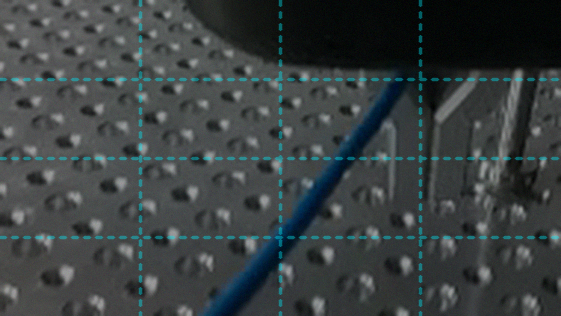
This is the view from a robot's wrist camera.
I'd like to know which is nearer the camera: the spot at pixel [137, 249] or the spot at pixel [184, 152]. The spot at pixel [137, 249]
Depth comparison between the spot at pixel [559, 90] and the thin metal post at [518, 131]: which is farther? The spot at pixel [559, 90]
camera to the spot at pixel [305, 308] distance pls 21.4 cm
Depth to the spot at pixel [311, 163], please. 26.5 cm
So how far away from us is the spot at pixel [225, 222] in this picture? 24.2 cm
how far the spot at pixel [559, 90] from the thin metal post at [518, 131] 7.2 cm
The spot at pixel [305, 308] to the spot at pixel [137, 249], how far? 4.6 cm
